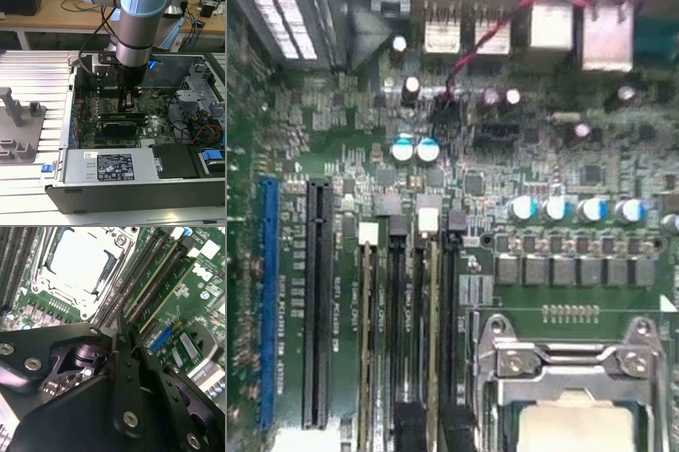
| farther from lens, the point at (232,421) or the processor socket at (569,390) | the processor socket at (569,390) |
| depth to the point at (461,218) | 185 millimeters |
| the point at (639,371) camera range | 206 millimeters |
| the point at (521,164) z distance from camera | 208 millimeters |
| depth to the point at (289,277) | 196 millimeters |
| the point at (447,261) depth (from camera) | 201 millimeters |
